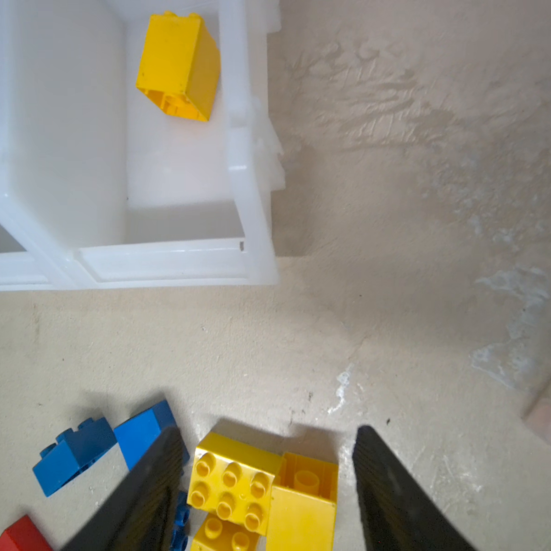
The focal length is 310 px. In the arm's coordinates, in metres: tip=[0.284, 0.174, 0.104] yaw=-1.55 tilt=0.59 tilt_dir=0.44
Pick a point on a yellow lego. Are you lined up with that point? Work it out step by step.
Yellow lego: pixel (234, 475)
Going straight down, the gripper lands at: (306, 374)
Gap right in the image ≈ -0.037 m
Gap up in the image ≈ -0.048 m
Image right, in the arm's axes = (cos(yaw), sin(yaw)) = (cos(-1.55), sin(-1.55)) = (0.021, -1.000)
Image up, in the arm's axes = (-sin(yaw), cos(yaw)) = (1.000, 0.021)
Move = gap right × image right + gap up × image up = -0.037 × (0.021, -1.000) + (-0.048) × (1.000, 0.021) = (-0.049, 0.036) m
Target = tip + move = (0.284, 0.174) + (-0.049, 0.036) = (0.235, 0.210) m
Length of the move = √((-0.049)² + 0.036²) = 0.061 m
Lined up (within 0.02 m)? 0.061 ≥ 0.02, so no
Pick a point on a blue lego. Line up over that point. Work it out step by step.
Blue lego: pixel (78, 448)
Going straight down, the gripper lands at: (306, 374)
Gap right in the image ≈ -0.137 m
Gap up in the image ≈ -0.044 m
Image right, in the arm's axes = (cos(yaw), sin(yaw)) = (cos(-1.55), sin(-1.55)) = (0.021, -1.000)
Image up, in the arm's axes = (-sin(yaw), cos(yaw)) = (1.000, 0.021)
Move = gap right × image right + gap up × image up = -0.137 × (0.021, -1.000) + (-0.044) × (1.000, 0.021) = (-0.047, 0.136) m
Target = tip + move = (0.284, 0.174) + (-0.047, 0.136) = (0.237, 0.310) m
Length of the move = √((-0.047)² + 0.136²) = 0.144 m
Lined up before the move (within 0.02 m)? 0.144 ≥ 0.02, so no
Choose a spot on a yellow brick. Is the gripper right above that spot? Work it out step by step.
Yellow brick: pixel (305, 490)
Going straight down, the gripper lands at: (306, 374)
Gap right in the image ≈ 0.002 m
Gap up in the image ≈ -0.050 m
Image right, in the arm's axes = (cos(yaw), sin(yaw)) = (cos(-1.55), sin(-1.55)) = (0.021, -1.000)
Image up, in the arm's axes = (-sin(yaw), cos(yaw)) = (1.000, 0.021)
Move = gap right × image right + gap up × image up = 0.002 × (0.021, -1.000) + (-0.050) × (1.000, 0.021) = (-0.050, -0.003) m
Target = tip + move = (0.284, 0.174) + (-0.050, -0.003) = (0.234, 0.171) m
Length of the move = √((-0.050)² + (-0.003)²) = 0.050 m
Lined up (within 0.02 m)? 0.050 ≥ 0.02, so no
